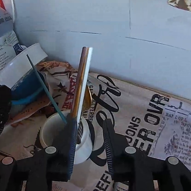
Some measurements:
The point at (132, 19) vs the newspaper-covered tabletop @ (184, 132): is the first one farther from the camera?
no
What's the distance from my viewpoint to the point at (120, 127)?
13.1 inches
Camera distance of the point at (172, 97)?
11.6 inches
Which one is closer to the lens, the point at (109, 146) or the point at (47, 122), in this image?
the point at (109, 146)
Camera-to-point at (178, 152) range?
10.4 inches
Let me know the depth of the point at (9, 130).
14.1 inches
